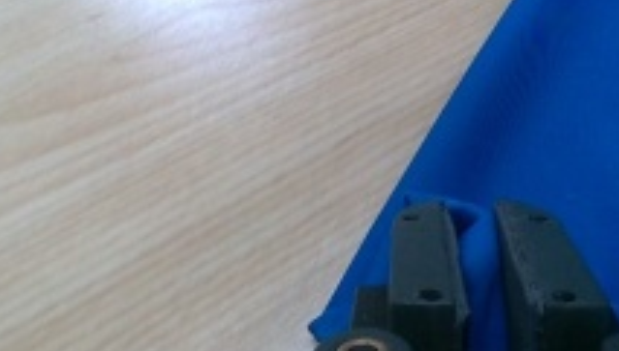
Prompt: Tell me if the spot at (524, 155) is beyond 2 inches from the camera.
(a) Yes (b) No
Response: a

Prompt: Work out how far the spot at (309, 10) is from the spot at (344, 259).
(a) 4 inches (b) 6 inches (c) 3 inches
Response: c

Prompt: From the camera, how far is the spot at (123, 323)?
(a) 3 inches (b) 5 inches (c) 16 inches (d) 9 inches
Response: b

Prompt: Say how far the spot at (36, 169) is from the spot at (524, 155).
(a) 1 inch (b) 2 inches (c) 3 inches (d) 4 inches
Response: d

Prompt: Guess how far the spot at (36, 169) is from the lens.
(a) 6 inches (b) 1 inch (c) 12 inches (d) 3 inches
Response: a

